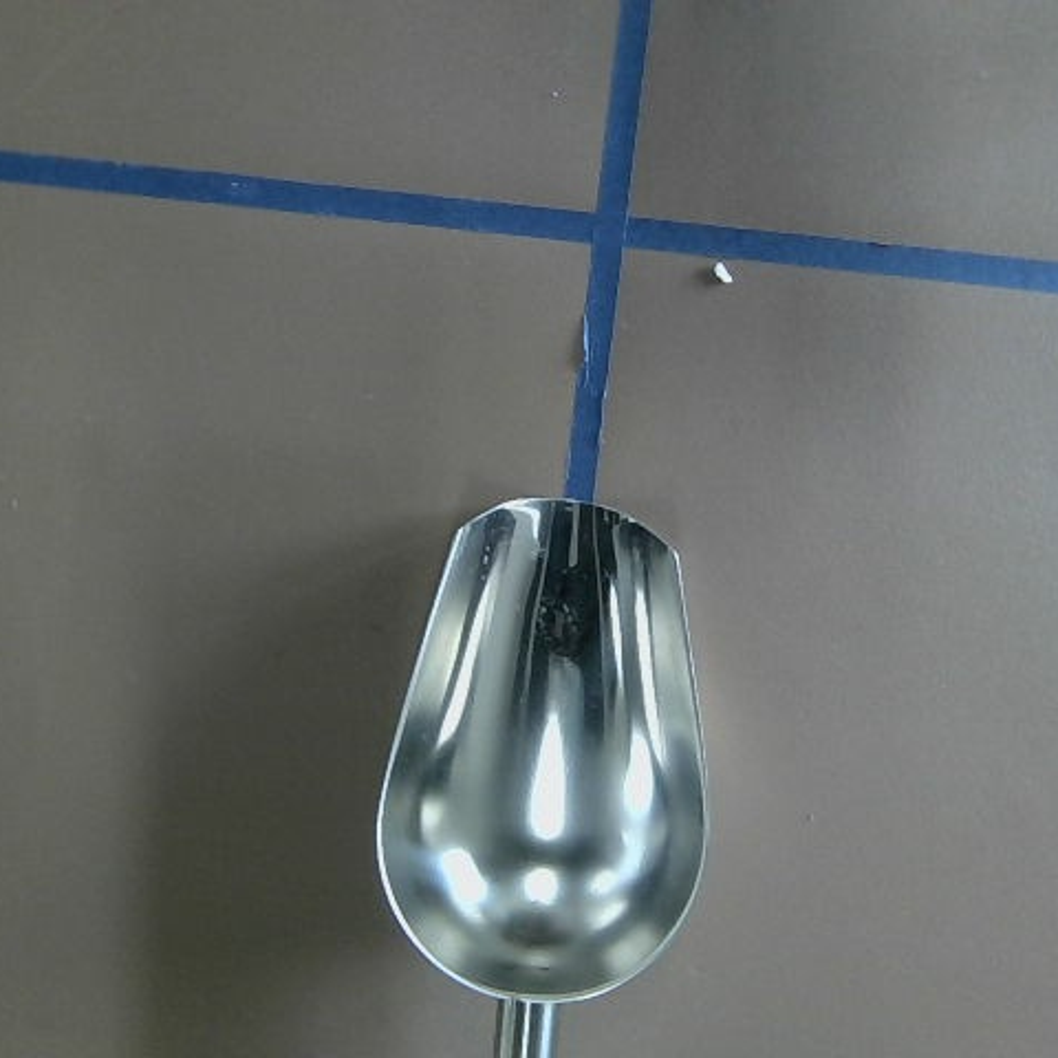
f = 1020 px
Operator: How far does the empty metal scoop at (543, 759) extend at its longest?
A) 15.1 cm
B) 8.6 cm
Robot: A
Operator: Camera distance of the empty metal scoop at (543, 759)?
A) 62.9 cm
B) 127.4 cm
C) 31.0 cm
Robot: C
Operator: Is the empty metal scoop at (543, 759)'s width bigger than 20 cm?
A) Yes
B) No
Robot: B
